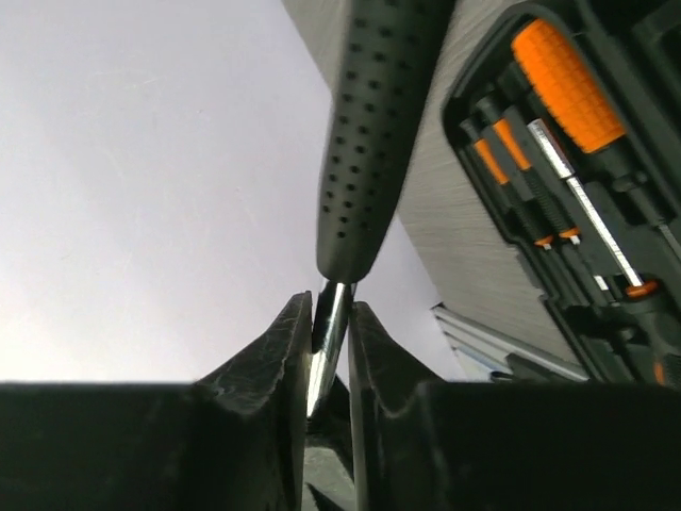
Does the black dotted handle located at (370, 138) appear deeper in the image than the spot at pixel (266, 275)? no
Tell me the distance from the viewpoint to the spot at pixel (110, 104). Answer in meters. around 0.607 m
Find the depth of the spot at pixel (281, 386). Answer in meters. around 0.079 m
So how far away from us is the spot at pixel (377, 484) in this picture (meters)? around 0.062 m
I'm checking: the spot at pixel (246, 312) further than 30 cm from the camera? yes
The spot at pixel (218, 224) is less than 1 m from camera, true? yes
